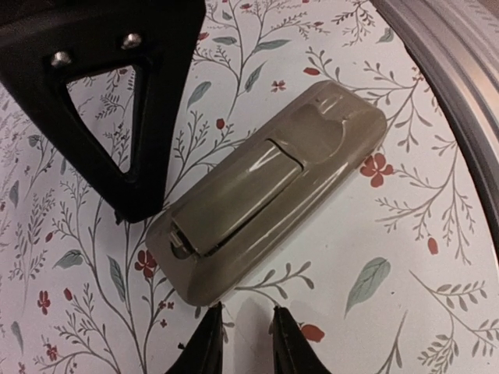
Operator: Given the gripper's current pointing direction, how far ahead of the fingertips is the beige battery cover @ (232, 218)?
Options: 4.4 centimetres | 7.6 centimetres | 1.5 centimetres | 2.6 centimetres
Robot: 2.6 centimetres
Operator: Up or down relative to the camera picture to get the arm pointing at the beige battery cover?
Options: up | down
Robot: up
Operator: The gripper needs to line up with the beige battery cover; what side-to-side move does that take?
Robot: 0.6 centimetres left.
